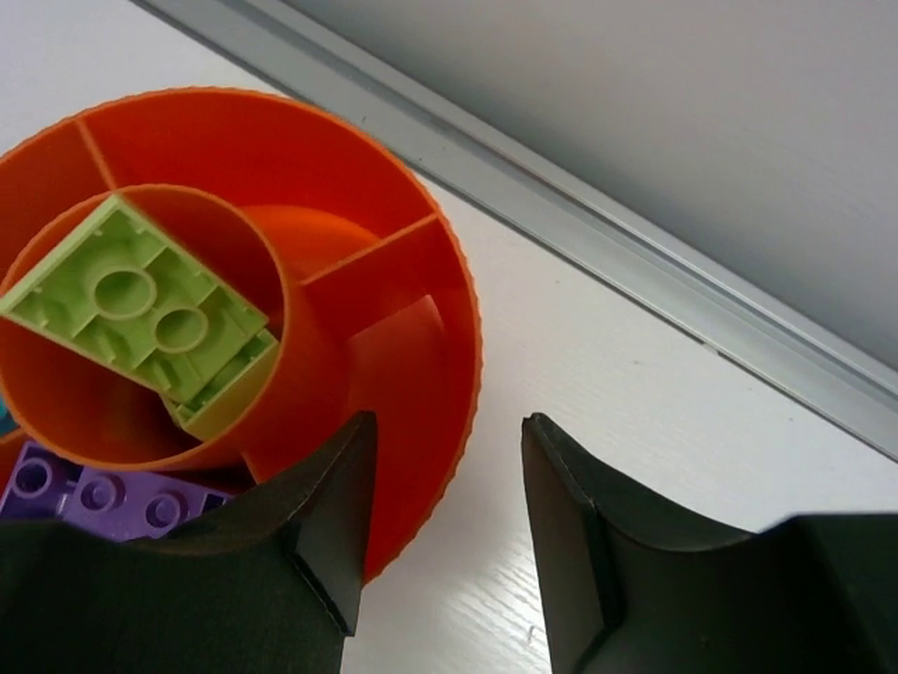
Best lateral move for the gripper to clear the purple brick at x=84, y=494: right.
Best lateral move for the gripper to line up with the lime brick at x=141, y=316: left.
the on-screen vertical direction for getting the purple brick at x=84, y=494 to the lime brick at x=141, y=316 is up
